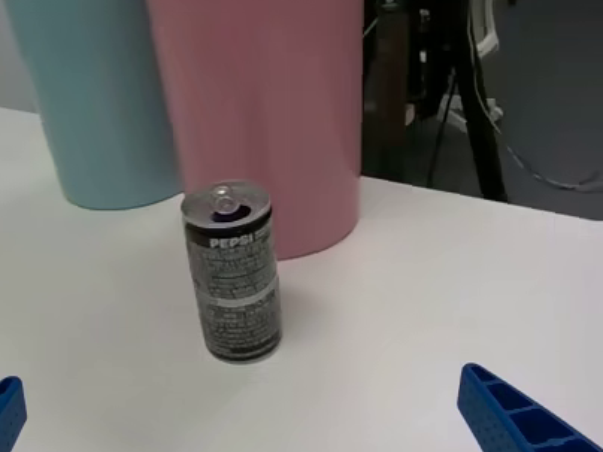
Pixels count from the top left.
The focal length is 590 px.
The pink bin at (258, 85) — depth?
38.6cm

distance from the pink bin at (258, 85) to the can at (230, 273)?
13.2cm

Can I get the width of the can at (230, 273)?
5.0cm

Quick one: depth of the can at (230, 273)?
33.1cm

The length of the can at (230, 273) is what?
11.2cm

